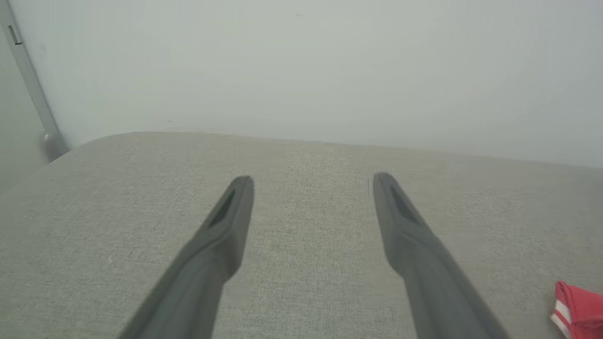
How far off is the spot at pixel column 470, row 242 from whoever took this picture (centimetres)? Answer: That's 27.6 centimetres.
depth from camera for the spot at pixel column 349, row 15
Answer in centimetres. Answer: It's about 52.5 centimetres away.
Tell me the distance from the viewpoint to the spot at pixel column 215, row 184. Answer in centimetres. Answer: It's roughly 35.4 centimetres from the lens.
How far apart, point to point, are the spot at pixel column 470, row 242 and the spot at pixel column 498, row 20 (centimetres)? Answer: ~43.5 centimetres
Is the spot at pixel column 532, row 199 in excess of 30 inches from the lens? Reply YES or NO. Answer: NO
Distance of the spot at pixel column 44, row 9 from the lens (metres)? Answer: The depth is 0.603 metres.
